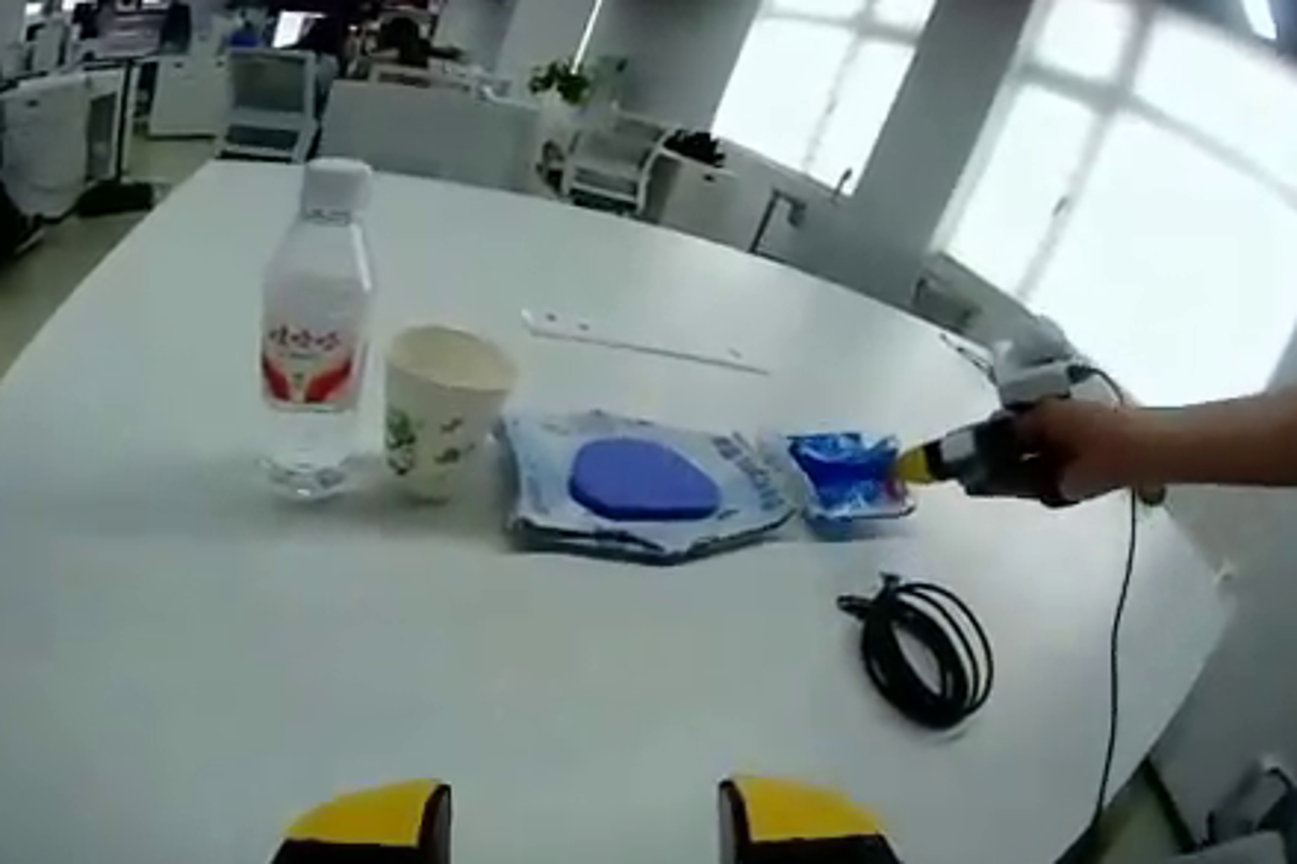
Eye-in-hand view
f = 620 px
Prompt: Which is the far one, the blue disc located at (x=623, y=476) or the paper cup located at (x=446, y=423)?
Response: The farther one is the blue disc.

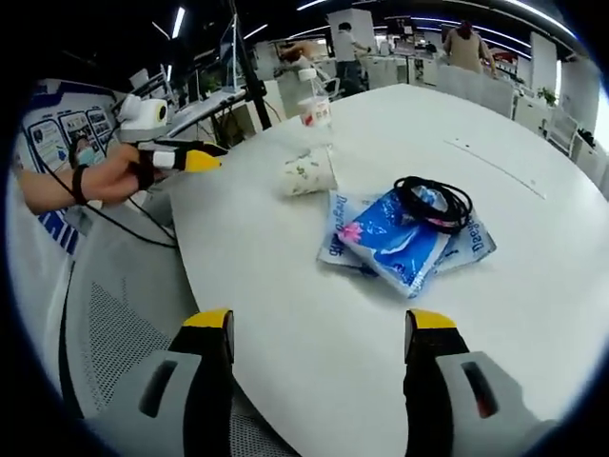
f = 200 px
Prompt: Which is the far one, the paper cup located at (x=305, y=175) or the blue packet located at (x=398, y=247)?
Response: The farther one is the paper cup.

